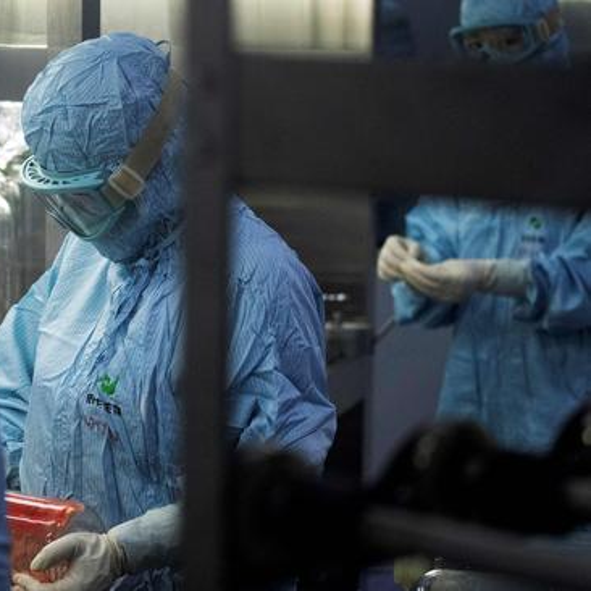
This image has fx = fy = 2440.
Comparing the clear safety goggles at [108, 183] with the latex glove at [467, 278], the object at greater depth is the latex glove.
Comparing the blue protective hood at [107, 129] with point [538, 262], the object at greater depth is point [538, 262].
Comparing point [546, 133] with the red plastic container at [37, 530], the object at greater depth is the red plastic container at [37, 530].
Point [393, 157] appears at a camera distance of 1.98 m.
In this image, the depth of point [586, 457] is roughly 2.06 m.
